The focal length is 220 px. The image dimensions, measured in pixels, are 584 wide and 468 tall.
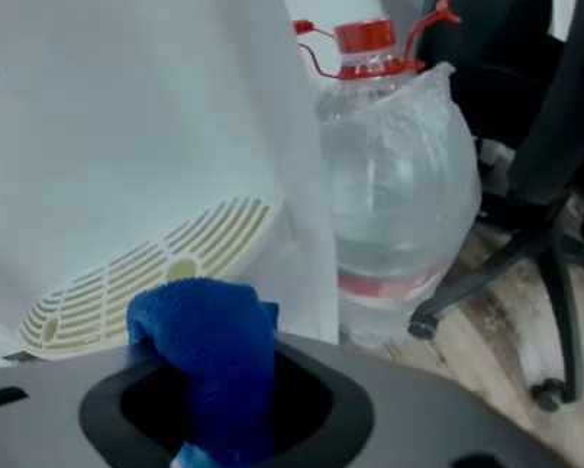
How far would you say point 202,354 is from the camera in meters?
0.065

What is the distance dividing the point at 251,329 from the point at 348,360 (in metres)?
0.039

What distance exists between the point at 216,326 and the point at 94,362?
0.158 feet

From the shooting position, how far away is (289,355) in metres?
0.079

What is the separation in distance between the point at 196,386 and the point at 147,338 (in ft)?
0.103

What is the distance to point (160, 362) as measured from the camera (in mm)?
61

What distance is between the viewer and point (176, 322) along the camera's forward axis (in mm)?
66

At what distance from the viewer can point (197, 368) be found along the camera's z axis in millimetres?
63

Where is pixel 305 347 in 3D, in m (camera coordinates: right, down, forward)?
(0.007, 0.046, 0.086)

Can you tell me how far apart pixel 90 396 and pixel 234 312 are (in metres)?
0.055

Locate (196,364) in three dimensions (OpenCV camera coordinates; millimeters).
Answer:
(-30, 45, 63)

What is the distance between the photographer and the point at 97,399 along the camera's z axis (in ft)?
0.124

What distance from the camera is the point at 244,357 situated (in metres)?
0.071

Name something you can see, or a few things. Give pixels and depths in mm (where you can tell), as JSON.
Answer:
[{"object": "grille", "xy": [149, 271]}, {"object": "cloth", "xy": [199, 329], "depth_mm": 67}]

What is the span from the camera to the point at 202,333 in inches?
2.63
